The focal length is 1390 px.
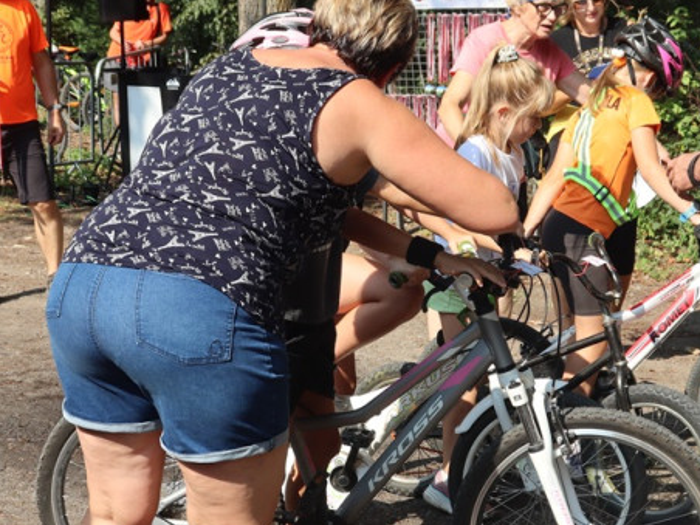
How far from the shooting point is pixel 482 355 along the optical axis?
13.0 feet

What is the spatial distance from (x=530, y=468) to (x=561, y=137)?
2.36 metres

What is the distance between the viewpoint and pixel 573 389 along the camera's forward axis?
14.1 ft

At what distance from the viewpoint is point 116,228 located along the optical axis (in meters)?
3.09

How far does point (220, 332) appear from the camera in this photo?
9.82 ft

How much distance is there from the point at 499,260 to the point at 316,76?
3.82 ft

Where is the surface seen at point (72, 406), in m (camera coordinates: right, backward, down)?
(-0.64, -3.22, 0.33)

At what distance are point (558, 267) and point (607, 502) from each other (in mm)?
890

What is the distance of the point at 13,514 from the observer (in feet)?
16.7

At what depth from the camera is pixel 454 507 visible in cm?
389

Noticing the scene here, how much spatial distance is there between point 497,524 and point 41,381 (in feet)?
11.5

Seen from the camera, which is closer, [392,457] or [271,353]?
[271,353]

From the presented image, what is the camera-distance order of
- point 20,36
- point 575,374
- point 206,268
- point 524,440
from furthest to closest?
point 20,36
point 575,374
point 524,440
point 206,268

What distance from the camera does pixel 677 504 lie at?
381 centimetres

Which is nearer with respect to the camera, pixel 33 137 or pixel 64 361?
pixel 64 361

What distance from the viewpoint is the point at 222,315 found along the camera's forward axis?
3.00 meters

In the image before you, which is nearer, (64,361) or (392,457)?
(64,361)

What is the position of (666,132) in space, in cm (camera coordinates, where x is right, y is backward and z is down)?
(257, -1129, -105)

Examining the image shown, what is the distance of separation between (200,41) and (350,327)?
69.5 feet

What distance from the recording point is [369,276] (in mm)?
4404

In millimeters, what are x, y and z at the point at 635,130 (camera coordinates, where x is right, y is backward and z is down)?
(1152, -5607, -530)

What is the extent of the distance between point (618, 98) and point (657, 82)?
356 mm

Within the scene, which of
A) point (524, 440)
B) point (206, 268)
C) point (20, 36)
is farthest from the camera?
point (20, 36)
